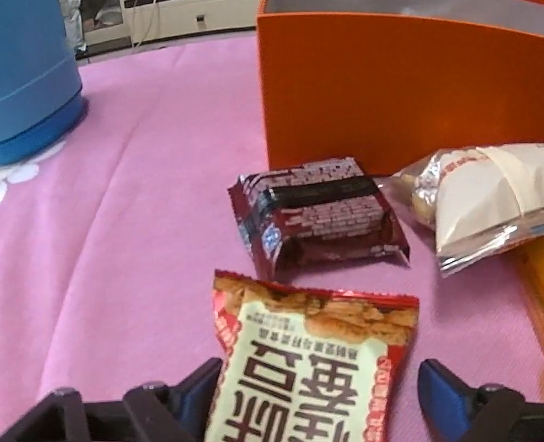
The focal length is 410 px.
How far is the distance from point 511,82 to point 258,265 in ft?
0.564

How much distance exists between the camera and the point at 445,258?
15.0 cm

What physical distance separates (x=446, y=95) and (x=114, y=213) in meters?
0.208

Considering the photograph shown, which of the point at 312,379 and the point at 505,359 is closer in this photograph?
the point at 312,379

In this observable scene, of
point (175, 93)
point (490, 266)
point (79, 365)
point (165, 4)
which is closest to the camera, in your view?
point (79, 365)

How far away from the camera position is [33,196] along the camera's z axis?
0.276 m

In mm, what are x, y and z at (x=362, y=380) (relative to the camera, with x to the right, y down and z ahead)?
(29, 52, 124)

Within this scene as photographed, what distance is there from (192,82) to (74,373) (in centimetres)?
29.8

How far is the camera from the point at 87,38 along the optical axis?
1.537 metres

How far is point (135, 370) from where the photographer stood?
16.7 cm

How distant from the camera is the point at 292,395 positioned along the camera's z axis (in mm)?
121

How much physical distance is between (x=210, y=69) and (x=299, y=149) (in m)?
0.217

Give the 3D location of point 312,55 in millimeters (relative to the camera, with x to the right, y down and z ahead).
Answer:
(18, -84, 198)

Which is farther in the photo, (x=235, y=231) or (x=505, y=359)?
(x=235, y=231)

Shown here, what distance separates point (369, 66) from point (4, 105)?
11.45 inches

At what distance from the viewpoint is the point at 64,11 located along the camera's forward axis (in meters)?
1.374

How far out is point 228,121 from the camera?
1.039ft

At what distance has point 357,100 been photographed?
213 millimetres

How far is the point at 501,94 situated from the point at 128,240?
0.748 feet

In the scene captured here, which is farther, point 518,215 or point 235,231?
point 235,231

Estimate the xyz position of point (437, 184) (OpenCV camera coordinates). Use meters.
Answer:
(0.076, -0.018, 0.181)

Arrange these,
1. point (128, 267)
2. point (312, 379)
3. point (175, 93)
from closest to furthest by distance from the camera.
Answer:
point (312, 379)
point (128, 267)
point (175, 93)

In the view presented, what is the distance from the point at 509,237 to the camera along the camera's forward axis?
0.476 feet
